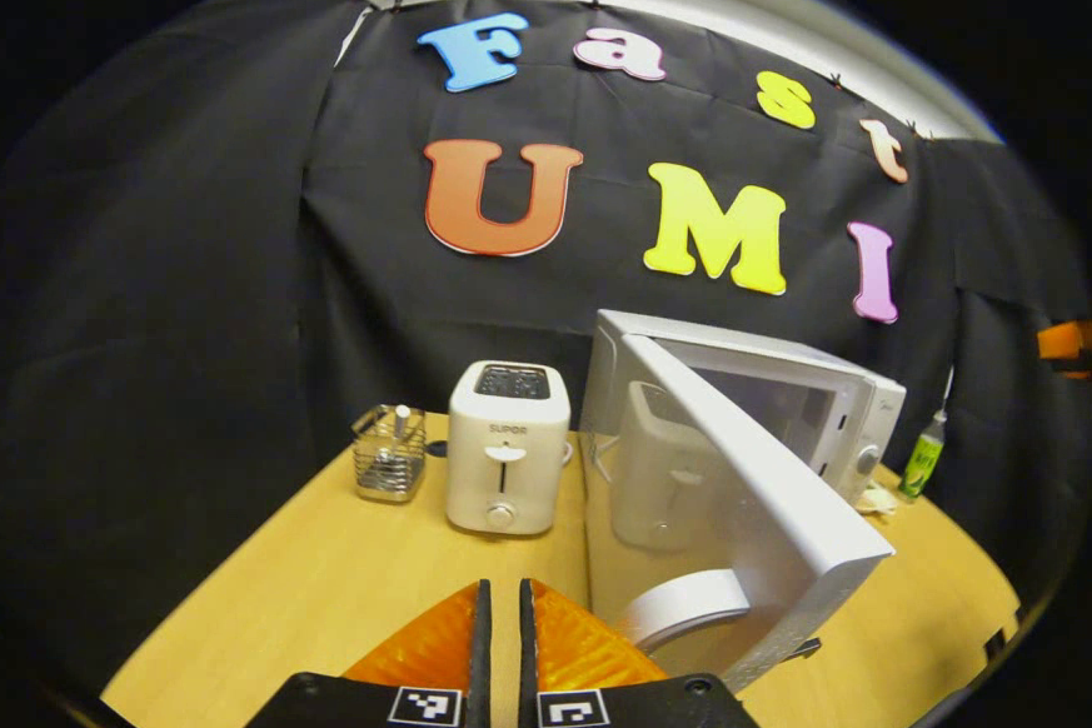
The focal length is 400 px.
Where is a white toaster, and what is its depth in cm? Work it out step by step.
Position in the image: (507, 400)
Edges: (448, 445), (566, 449)
Apparent size = √((566 - 448)² + (449 - 445)²) = 118 px
Actual size ≈ 11.0 cm
Depth = focal length · actual size / apparent size = 400 · 11.0 / 118 = 37.3 cm
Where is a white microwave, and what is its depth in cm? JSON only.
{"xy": [734, 425], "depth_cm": 14.8}
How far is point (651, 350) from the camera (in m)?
0.291
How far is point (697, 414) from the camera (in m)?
0.164
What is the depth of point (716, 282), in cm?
71.0
